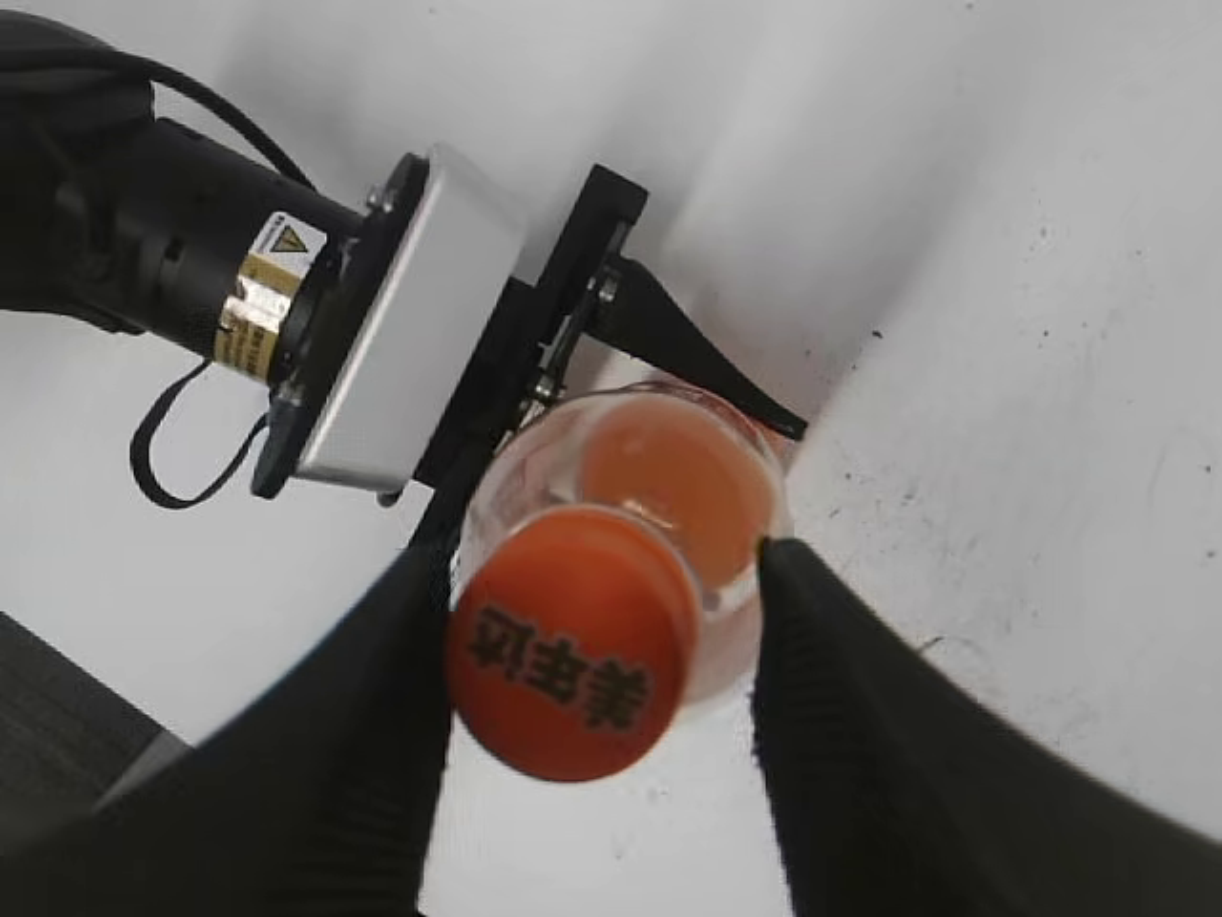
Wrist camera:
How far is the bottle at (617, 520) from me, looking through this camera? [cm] 12.0 centimeters.
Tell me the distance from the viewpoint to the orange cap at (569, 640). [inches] 4.3 inches.
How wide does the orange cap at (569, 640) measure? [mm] 29 millimeters.
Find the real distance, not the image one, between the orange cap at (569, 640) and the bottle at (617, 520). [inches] 0.7 inches.
